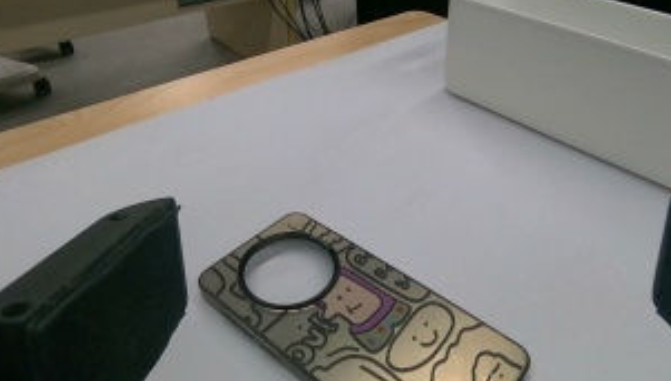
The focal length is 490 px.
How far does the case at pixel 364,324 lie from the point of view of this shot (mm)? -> 240 millimeters
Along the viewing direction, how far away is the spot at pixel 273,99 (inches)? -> 17.6 inches
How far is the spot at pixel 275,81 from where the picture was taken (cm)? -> 47.8 centimeters
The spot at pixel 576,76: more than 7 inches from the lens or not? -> Yes
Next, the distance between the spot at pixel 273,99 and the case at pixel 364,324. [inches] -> 10.5 inches
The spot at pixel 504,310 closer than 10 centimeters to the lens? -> No
